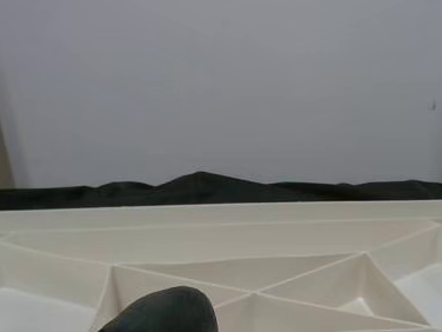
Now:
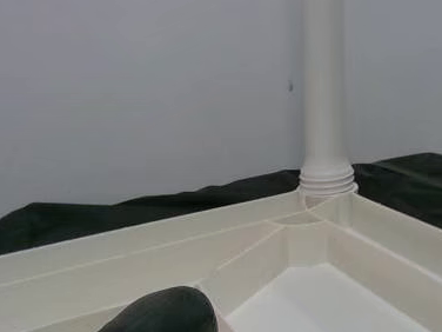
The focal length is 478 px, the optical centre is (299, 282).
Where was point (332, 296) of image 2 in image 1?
out of view
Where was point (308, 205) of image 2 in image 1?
out of view
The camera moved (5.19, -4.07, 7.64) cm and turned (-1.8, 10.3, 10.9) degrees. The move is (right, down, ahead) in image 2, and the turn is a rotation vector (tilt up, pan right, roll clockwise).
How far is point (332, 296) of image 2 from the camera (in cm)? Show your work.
Same point in image 1: out of view, so can't triangulate
Depth by eye ~ 31.7 cm
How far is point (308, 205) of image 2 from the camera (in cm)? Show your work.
Same point in image 1: out of view, so can't triangulate
Depth by eye ~ 40.6 cm
